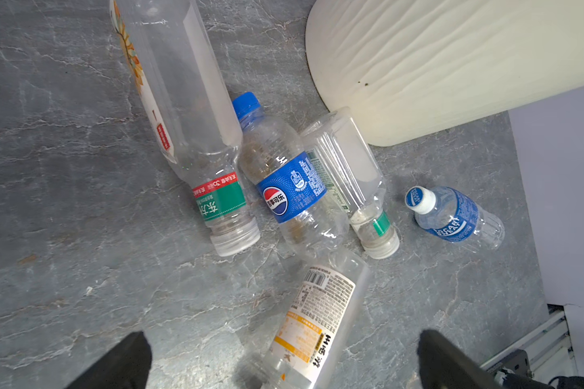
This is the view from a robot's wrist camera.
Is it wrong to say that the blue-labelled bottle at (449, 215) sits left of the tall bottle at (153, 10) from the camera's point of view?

yes

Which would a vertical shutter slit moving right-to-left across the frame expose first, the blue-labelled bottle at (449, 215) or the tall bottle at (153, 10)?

the blue-labelled bottle

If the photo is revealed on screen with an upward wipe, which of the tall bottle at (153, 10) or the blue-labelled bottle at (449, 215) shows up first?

the blue-labelled bottle

